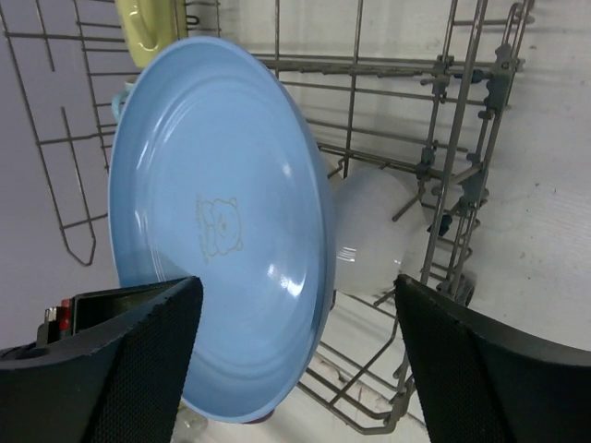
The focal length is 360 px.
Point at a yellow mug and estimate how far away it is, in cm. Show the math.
Position in the image: (152, 23)
Opposite edges: (124, 34), (186, 28)
Apparent size = √((186 - 124)² + (34 - 28)²) = 62 px
Real size ≈ 7.8 cm
Distance = focal length × real size / apparent size = 360 × 7.8 / 62 = 45.3 cm
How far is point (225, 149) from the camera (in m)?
0.195
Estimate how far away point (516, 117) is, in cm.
30.5
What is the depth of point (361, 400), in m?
0.525
